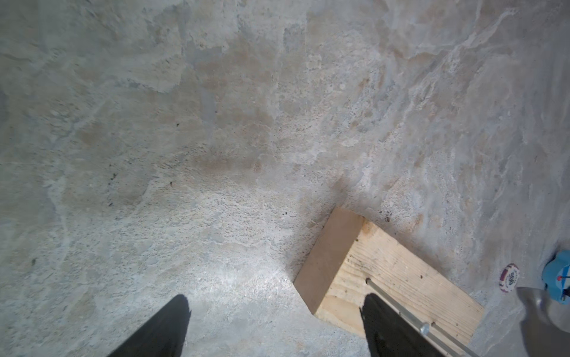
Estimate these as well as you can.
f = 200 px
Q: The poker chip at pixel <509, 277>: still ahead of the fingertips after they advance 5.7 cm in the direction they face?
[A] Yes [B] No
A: A
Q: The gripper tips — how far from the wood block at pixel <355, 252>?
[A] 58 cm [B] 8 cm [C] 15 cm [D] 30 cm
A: B
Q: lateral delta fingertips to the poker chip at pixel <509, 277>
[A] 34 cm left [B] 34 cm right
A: B
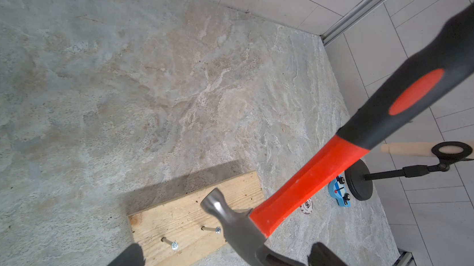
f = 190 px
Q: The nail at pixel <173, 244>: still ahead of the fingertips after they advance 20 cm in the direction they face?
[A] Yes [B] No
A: B
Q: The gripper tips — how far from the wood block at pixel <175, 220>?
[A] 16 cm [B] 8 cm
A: A
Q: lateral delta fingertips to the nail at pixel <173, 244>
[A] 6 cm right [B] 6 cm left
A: B
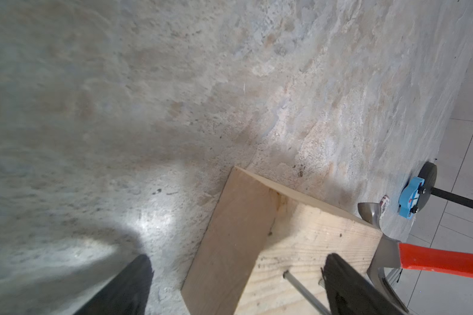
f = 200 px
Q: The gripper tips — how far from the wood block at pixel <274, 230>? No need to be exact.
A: 2 cm.
